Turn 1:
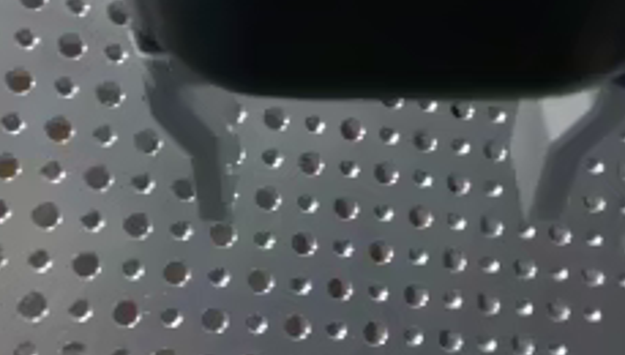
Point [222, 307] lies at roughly 27.6 cm from the camera.
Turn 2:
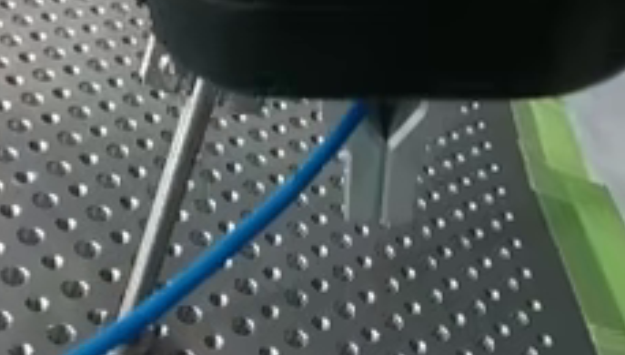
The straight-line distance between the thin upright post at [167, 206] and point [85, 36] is 20.3 cm.
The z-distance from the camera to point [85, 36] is 40.7 cm.
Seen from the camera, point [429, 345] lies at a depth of 32.4 cm.
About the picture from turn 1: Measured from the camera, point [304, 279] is 28.5 cm away.
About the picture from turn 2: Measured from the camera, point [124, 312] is 25.9 cm away.
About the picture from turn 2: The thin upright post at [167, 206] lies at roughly 23.3 cm from the camera.
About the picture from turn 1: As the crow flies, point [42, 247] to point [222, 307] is 6.1 cm.
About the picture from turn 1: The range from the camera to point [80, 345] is 26.4 cm.
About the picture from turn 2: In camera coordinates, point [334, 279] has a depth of 33.3 cm.
